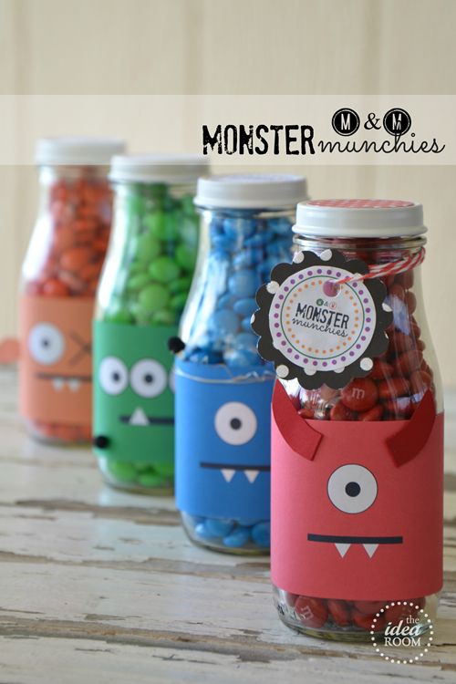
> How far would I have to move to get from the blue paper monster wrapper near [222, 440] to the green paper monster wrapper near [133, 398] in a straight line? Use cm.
Looks like 8.3 cm.
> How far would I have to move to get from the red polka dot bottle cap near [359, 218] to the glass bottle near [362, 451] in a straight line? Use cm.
Looks like 7.7 cm.
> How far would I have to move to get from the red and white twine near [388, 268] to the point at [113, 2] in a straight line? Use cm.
Looks like 40.9 cm.
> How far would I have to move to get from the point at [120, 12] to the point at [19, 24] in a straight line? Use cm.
Looks like 6.1 cm.
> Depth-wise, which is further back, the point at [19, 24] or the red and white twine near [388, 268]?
The point at [19, 24] is farther.
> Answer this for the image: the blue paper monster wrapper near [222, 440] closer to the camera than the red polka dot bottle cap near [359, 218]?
No
